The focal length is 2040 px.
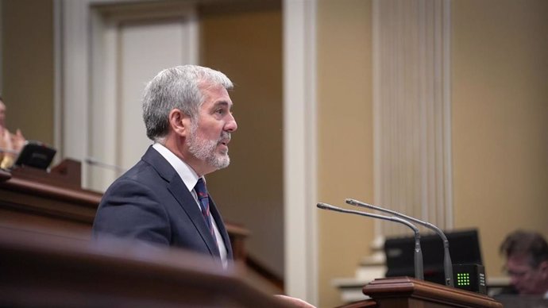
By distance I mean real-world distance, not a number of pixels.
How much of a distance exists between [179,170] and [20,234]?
387 centimetres

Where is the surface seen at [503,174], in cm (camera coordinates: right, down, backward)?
(155, 14, -1380)

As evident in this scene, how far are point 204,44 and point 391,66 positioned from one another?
4.38 m

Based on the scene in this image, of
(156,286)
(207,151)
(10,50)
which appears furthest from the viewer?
(10,50)

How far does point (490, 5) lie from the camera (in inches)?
556

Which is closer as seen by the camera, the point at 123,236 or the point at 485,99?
the point at 123,236

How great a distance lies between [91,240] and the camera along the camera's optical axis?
11.3 feet

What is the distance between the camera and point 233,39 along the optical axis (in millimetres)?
19312

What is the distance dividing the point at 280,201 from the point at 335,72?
5335 mm

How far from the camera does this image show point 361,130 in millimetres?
14461

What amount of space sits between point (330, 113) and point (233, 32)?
15.9ft

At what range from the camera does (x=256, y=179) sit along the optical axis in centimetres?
2005

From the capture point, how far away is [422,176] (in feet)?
46.7

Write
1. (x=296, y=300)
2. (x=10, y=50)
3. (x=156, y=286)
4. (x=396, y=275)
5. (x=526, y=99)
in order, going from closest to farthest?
1. (x=156, y=286)
2. (x=296, y=300)
3. (x=396, y=275)
4. (x=526, y=99)
5. (x=10, y=50)

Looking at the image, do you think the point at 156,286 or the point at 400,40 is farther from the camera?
the point at 400,40

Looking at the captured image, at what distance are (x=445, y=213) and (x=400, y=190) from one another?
42cm

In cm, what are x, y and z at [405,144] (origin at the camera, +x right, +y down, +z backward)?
(92, -6, -1431)

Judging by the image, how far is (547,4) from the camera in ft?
45.5

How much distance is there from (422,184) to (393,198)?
220 mm

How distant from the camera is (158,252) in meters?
3.36

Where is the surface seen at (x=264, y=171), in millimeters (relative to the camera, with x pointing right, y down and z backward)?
(-97, 175, -20047)

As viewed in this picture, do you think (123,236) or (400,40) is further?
(400,40)

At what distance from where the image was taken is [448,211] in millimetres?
13937
